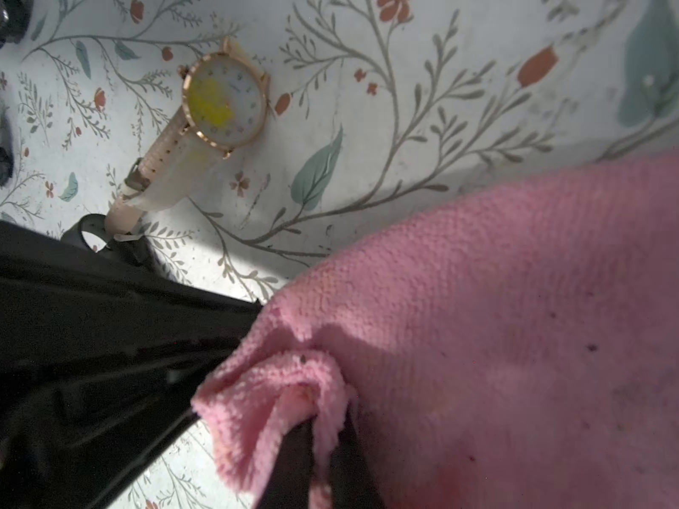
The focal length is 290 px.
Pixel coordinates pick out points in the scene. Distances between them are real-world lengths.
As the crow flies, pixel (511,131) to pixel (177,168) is 123 millimetres.
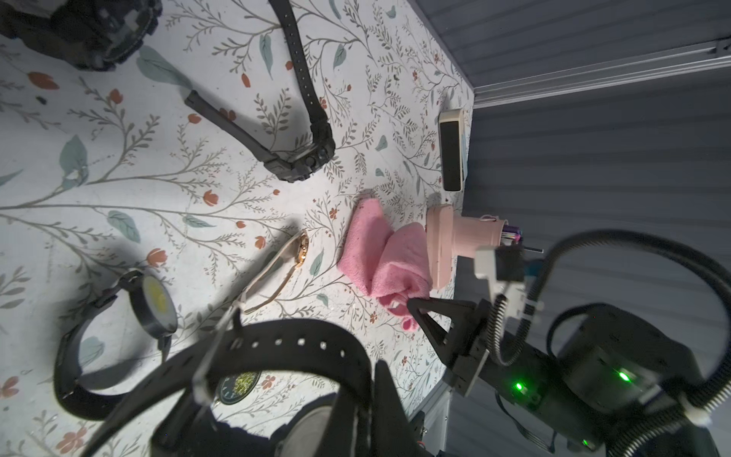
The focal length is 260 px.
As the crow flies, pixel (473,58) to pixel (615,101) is 314 millimetres.
